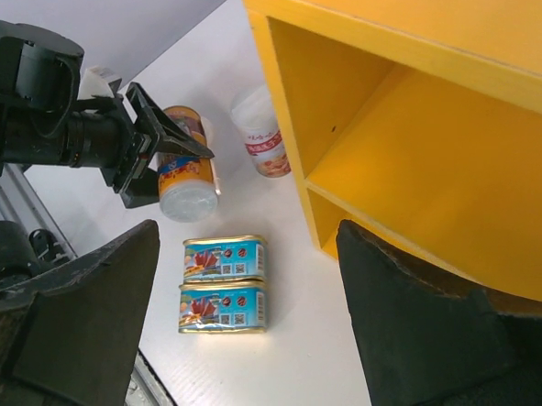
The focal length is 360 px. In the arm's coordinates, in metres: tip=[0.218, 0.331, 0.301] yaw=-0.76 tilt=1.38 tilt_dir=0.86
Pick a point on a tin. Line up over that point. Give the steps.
Tin: pixel (216, 307)
Where the gripper would land: (313, 318)
Gap right in the image ≈ -0.097 m
Gap up in the image ≈ 0.008 m
Image right, in the arm's axes = (cos(yaw), sin(yaw)) = (cos(-0.76), sin(-0.76)) = (0.725, -0.689)
Image up, in the arm's axes = (-sin(yaw), cos(yaw)) = (0.689, 0.725)
Move = gap right × image right + gap up × image up = -0.097 × (0.725, -0.689) + 0.008 × (0.689, 0.725) = (-0.065, 0.073) m
Goal = tip + move = (0.218, 0.331) + (-0.065, 0.073) = (0.153, 0.404) m
Length of the move = √((-0.065)² + 0.073²) = 0.098 m
Lined up to begin with (within 0.02 m)? 0.098 ≥ 0.02, so no
